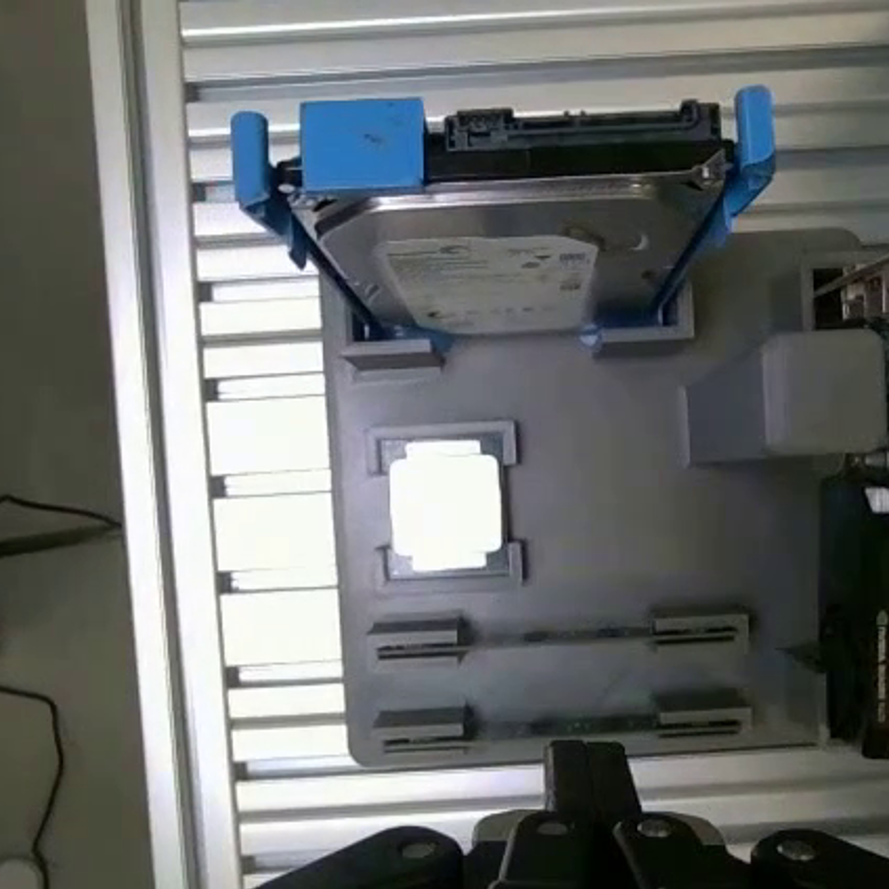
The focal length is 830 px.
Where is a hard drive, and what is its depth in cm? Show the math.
Position in the image: (493, 221)
Edge pixels: (260, 223), (744, 209)
Span in pixels = √((744 − 260)² + (223 − 209)²) = 484 px
Physical span ≈ 11.4 cm
Depth = focal length × physical span / span in pixels = 830 × 11.4 / 484 = 19.5 cm
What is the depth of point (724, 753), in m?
0.347
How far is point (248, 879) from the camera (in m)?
0.349
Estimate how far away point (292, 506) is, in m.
0.339
